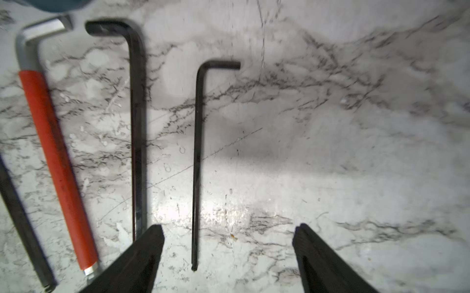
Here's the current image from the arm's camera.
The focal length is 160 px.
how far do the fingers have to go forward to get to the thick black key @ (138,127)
approx. 7.1 centimetres
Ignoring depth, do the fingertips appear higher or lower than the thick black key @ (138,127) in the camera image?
lower
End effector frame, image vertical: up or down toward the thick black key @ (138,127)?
up
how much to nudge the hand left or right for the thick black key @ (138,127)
left by 8.1 centimetres
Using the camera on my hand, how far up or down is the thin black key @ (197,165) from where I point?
up by 0.3 centimetres
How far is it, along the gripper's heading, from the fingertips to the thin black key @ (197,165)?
approx. 6.5 centimetres
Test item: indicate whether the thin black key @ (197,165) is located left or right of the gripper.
left
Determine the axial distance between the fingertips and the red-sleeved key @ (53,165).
approx. 6.2 centimetres
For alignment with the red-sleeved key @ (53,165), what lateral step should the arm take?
left by 16.3 centimetres
